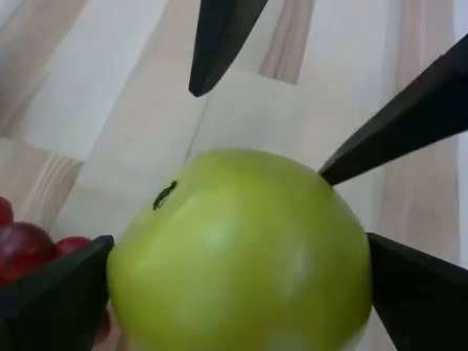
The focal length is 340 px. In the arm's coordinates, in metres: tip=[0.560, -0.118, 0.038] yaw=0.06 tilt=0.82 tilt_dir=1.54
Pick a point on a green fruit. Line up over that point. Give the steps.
Green fruit: pixel (239, 259)
Spot straight below the gripper: (235, 250)
Error right in the image ≈ -0.006 m
Error up in the image ≈ -0.013 m
Image right, in the arm's axes = (cos(yaw), sin(yaw)) = (cos(0.06), sin(0.06)) = (0.998, 0.060)
Image up, in the arm's axes = (-sin(yaw), cos(yaw)) = (-0.060, 0.998)
Move = error right * image right + error up * image up = -0.006 * (0.998, 0.060) + (-0.013) * (-0.060, 0.998) = (-0.005, -0.013) m
Goal = tip + move = (0.560, -0.118) + (-0.005, -0.013) = (0.555, -0.131) m
Distance to move = sqrt((-0.005)^2 + (-0.013)^2) = 0.014 m
Lined up already (within 0.02 m)? 0.014 < 0.02, so yes
